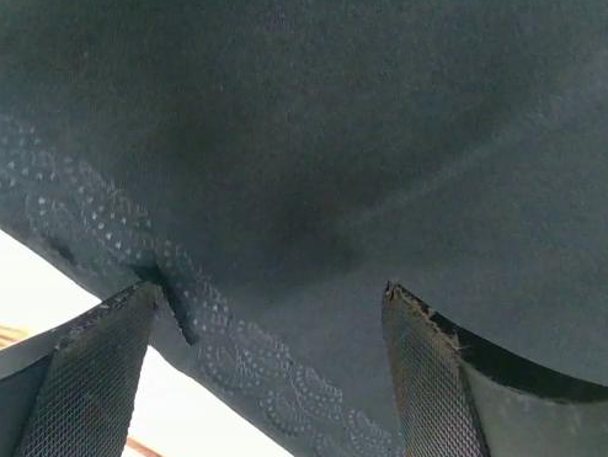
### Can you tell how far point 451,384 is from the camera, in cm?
Approximately 8.8 cm.

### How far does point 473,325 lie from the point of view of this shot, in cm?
Approximately 18.6 cm.

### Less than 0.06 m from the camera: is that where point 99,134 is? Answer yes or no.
No.

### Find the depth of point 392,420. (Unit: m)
Approximately 0.223 m.

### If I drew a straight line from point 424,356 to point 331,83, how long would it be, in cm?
Approximately 7.4 cm.

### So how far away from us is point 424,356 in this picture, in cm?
Approximately 10.4 cm.

